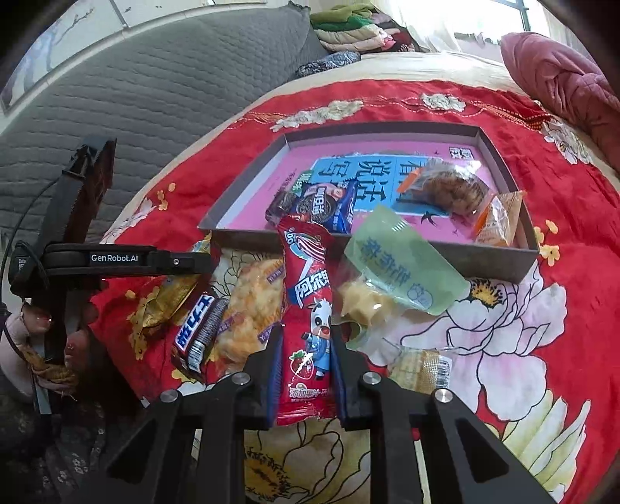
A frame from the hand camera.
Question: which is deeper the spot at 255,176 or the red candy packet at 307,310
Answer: The spot at 255,176, it's more distant.

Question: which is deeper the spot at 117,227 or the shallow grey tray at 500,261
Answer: The spot at 117,227, it's more distant.

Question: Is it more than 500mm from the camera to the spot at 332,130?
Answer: No.

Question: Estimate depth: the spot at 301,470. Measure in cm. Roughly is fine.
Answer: 10cm or so.

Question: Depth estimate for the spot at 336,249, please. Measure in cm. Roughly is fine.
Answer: About 17cm from the camera.

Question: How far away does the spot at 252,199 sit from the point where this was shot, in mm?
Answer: About 283mm.

